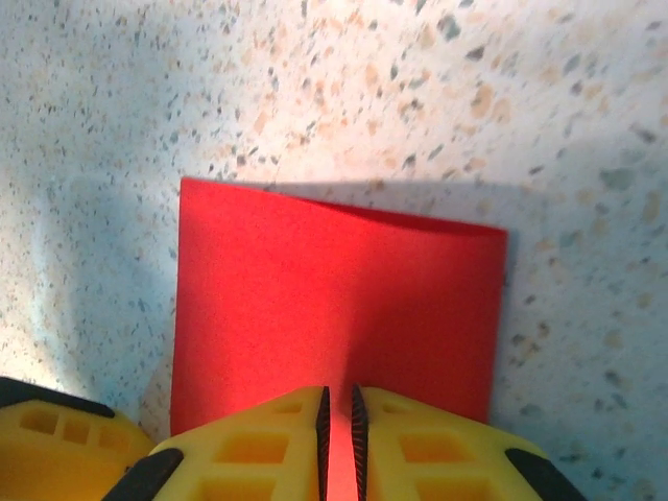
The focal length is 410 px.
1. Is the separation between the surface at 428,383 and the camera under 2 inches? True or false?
False.
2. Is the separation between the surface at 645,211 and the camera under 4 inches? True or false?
True.
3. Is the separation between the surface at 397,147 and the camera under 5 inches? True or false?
True.
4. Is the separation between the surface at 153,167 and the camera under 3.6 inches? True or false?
False.
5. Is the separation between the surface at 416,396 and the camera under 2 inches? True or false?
False.
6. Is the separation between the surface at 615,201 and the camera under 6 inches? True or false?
True.
